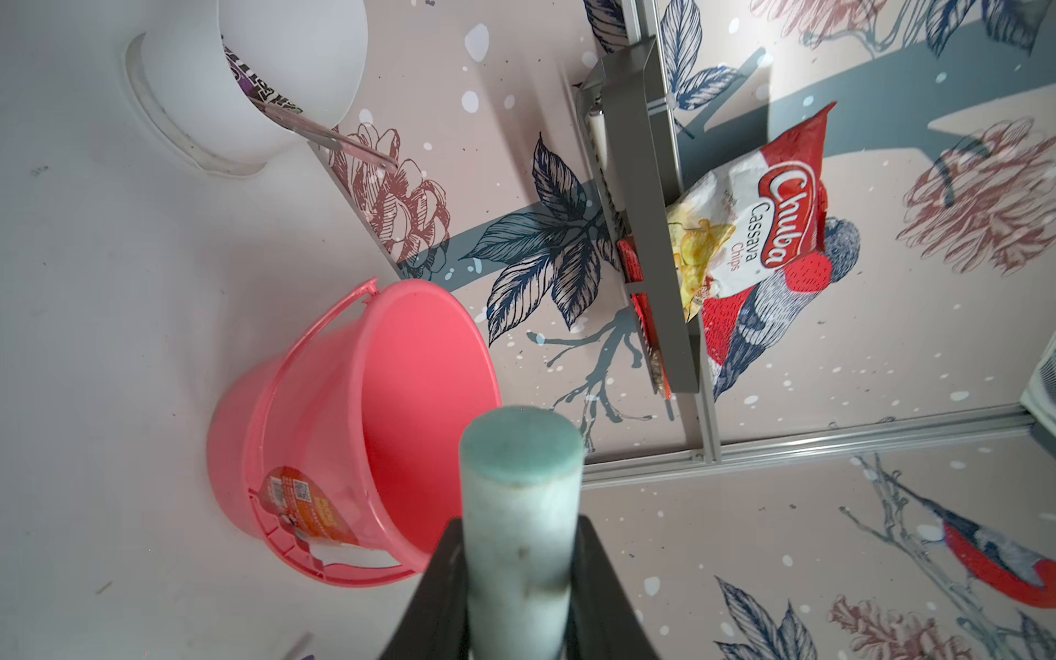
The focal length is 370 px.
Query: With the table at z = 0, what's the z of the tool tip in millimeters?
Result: The drop is 303 millimeters.
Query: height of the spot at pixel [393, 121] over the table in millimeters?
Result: Its height is 90 millimeters.
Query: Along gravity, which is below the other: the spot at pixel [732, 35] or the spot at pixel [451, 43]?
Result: It's the spot at pixel [451, 43].
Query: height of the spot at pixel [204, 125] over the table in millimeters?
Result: It's 49 millimeters up.
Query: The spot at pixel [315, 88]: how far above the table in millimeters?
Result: Its height is 105 millimeters.
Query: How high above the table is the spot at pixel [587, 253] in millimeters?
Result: Its height is 279 millimeters.
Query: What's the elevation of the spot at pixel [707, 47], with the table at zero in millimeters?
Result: It's 480 millimeters up.
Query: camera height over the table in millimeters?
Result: It's 345 millimeters up.
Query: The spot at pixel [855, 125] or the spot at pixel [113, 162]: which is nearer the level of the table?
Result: The spot at pixel [113, 162] is lower.
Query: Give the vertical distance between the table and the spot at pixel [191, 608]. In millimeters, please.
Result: Its height is 0 millimeters.
